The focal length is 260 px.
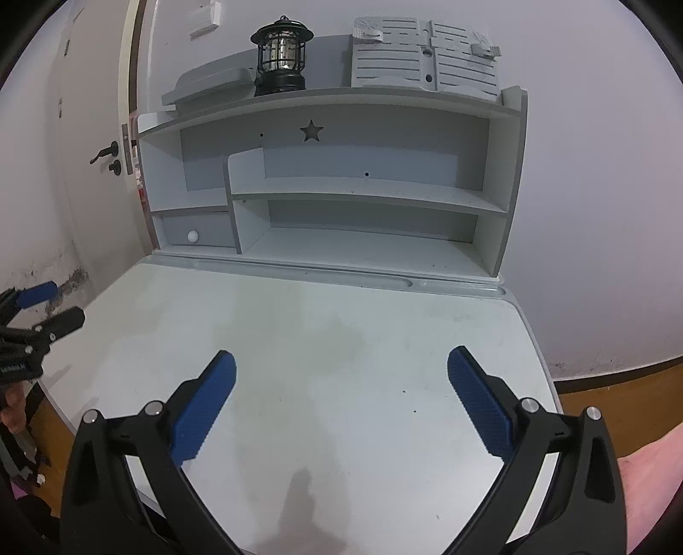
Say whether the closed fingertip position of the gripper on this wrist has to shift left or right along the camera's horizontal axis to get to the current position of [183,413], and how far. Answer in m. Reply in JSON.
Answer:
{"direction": "left", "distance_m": 0.051}

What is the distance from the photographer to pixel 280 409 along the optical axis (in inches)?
8.85

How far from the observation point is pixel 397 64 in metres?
0.318

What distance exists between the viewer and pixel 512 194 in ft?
1.077

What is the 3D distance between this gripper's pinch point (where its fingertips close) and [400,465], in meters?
0.136

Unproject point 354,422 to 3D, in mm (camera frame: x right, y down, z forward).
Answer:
(11, 130, 214)

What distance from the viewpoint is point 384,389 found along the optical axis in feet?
0.800

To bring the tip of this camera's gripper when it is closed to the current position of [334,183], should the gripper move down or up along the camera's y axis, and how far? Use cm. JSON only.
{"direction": "up", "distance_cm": 21.1}

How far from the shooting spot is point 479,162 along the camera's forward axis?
0.429m

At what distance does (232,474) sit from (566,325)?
969 millimetres

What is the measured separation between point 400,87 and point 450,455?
0.460m

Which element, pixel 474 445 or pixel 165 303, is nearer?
pixel 474 445

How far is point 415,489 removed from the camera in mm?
155

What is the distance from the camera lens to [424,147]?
0.442 m

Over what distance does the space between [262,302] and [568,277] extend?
0.784 m

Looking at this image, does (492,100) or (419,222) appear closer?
(492,100)

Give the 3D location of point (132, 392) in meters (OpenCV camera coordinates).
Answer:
(-0.249, 0.134, 0.215)

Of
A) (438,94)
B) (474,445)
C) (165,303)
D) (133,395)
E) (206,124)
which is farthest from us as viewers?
(206,124)

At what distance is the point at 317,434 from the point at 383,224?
1.447ft

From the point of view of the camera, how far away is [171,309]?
347mm

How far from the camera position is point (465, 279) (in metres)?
0.402

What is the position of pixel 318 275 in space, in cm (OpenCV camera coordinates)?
(-3.8, -0.7, 42.1)

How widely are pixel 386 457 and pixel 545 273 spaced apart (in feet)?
2.170

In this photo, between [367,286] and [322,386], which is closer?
[322,386]

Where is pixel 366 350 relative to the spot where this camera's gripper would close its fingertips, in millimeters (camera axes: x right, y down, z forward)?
(26, 43, 160)

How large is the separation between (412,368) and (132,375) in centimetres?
34.2

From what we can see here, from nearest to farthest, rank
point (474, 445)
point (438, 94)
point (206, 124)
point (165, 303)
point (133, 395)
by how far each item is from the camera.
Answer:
point (474, 445) < point (133, 395) < point (438, 94) < point (165, 303) < point (206, 124)
